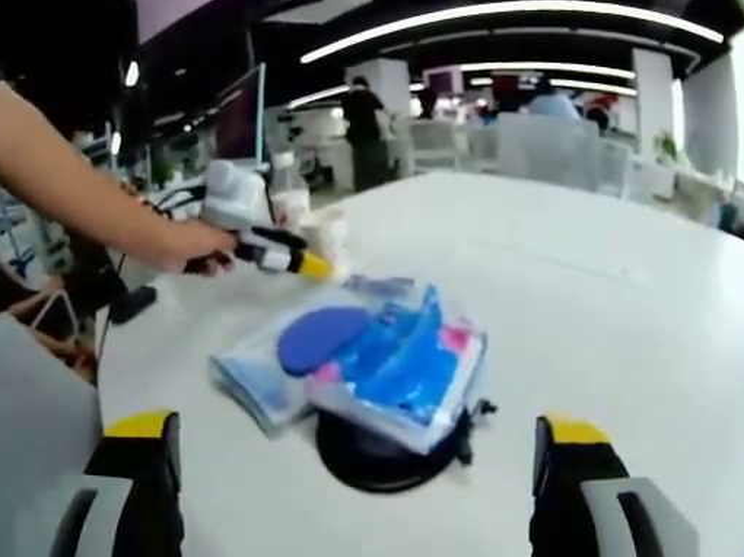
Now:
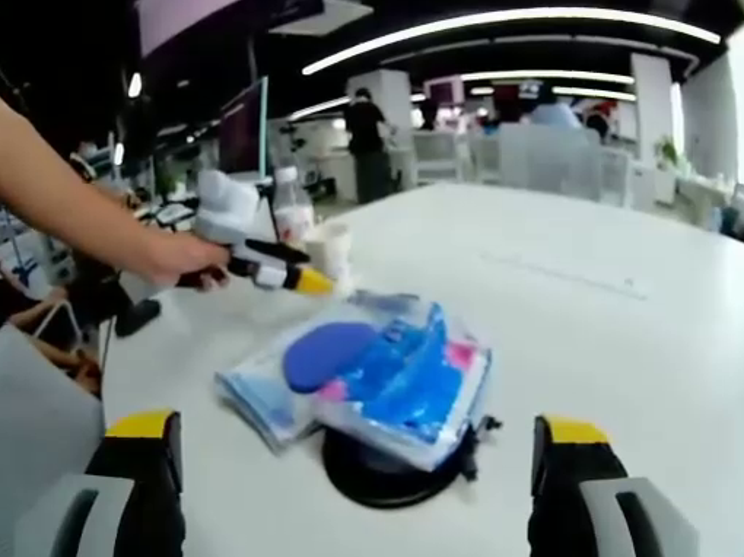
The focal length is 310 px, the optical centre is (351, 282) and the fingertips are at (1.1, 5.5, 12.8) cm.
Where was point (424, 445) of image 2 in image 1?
[418, 428]
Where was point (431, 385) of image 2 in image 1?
[425, 368]
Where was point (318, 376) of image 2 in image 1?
[313, 360]
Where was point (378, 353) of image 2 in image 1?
[373, 336]
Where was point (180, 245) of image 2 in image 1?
[187, 232]
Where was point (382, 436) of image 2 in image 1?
[377, 419]
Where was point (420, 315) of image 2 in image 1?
[416, 298]
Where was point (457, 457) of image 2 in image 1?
[452, 440]
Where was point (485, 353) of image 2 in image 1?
[480, 337]
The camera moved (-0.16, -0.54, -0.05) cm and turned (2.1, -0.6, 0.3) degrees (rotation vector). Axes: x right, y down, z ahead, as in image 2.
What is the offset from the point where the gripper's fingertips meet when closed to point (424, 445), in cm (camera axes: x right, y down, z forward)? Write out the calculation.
Same point in image 1: (418, 428)
Lens distortion: too large to triangulate
Estimated depth ≈ 16.6 cm
Right of the camera ≈ 4.4 cm
Down from the camera ≈ 10.0 cm
Offset = (right, down, depth) - fingertips = (4.4, 10.0, 16.6) - (1.1, 5.5, 12.8) = (3.3, 4.5, 3.8) cm
Between the fingers? no
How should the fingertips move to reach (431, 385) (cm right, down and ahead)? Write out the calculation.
Same point in image 1: (425, 368)
Lens distortion: small
Corrected for the turn = (425, 368) rotated by (-2.1, 0.6, -0.3) degrees = (430, 380)
Parallax in y = 380 - 385 = -5 px, too small to triangulate
Estimated depth ≈ 21.0 cm
Right of the camera ≈ 5.7 cm
Down from the camera ≈ 7.5 cm
Offset = (right, down, depth) - fingertips = (5.7, 7.5, 21.0) - (1.1, 5.5, 12.8) = (4.6, 2.0, 8.2) cm
Between the fingers? no
